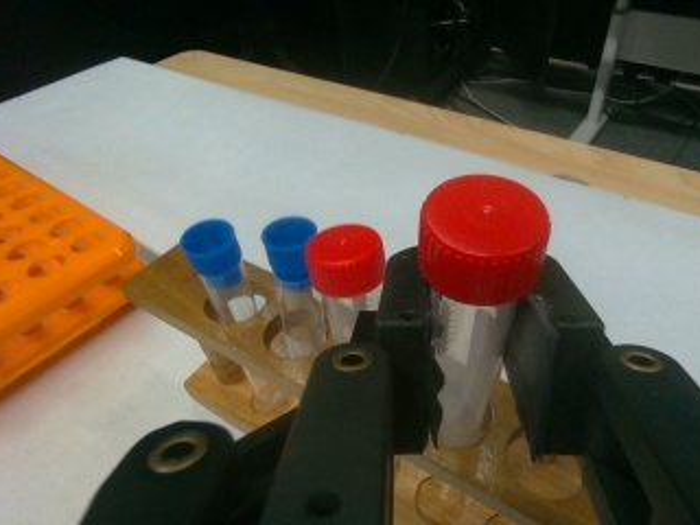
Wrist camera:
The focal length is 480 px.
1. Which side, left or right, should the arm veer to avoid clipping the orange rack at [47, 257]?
Right
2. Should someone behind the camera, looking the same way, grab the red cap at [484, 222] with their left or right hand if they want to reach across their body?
Left
